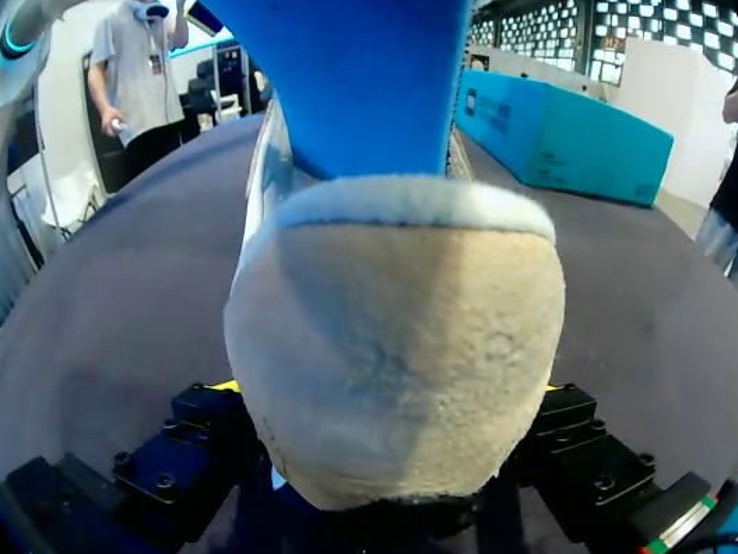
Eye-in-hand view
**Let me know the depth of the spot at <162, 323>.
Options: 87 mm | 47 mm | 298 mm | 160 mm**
160 mm

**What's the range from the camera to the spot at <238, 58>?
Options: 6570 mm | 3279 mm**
3279 mm

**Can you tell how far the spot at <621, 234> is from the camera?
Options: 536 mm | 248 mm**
248 mm

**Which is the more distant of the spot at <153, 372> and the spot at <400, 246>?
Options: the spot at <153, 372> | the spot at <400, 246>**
the spot at <153, 372>

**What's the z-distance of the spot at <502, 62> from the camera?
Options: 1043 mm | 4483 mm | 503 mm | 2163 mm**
4483 mm

